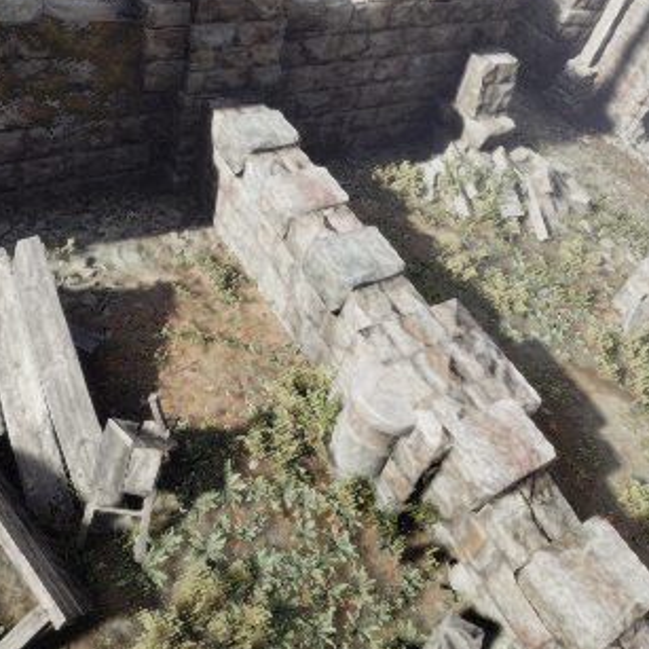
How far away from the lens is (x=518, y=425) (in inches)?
245

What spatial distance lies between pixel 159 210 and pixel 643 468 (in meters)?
6.71

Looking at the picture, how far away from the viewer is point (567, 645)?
18.3 ft

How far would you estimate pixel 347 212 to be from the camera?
24.9 ft

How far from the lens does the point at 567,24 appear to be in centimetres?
1411

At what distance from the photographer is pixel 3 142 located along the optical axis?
779 cm

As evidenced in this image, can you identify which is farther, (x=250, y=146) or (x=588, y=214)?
(x=588, y=214)

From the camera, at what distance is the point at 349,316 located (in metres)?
6.92

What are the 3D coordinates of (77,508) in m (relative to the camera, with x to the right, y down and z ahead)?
(-2.21, 1.57, 6.26)

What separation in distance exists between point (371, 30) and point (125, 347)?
572 cm

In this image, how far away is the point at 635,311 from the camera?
9574 mm

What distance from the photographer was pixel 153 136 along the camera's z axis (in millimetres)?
8911

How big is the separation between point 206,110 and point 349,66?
2627mm

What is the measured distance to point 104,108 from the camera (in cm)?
815

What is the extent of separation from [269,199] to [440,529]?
377cm

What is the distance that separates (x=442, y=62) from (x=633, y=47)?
5909 mm

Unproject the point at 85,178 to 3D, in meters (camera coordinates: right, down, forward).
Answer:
(-3.27, -2.01, 8.88)

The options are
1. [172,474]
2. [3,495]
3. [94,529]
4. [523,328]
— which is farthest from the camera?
[523,328]

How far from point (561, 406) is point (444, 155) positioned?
199 inches

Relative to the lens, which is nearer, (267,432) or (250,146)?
(267,432)

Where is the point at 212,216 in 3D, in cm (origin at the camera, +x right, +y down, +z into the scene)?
(-156, -153, 917)

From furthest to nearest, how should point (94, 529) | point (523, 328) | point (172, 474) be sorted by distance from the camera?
point (523, 328) > point (172, 474) > point (94, 529)

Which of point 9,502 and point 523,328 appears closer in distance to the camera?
point 9,502
